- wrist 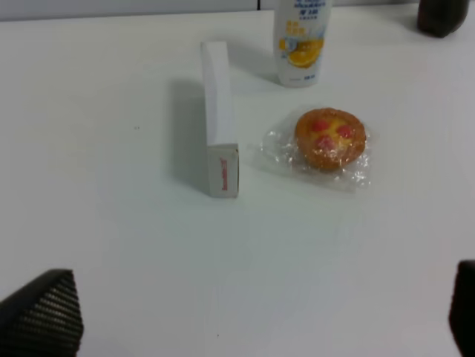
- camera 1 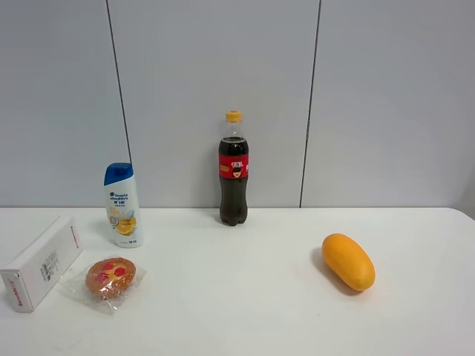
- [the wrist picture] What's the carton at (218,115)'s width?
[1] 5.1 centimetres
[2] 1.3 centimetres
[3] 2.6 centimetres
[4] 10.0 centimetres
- 3
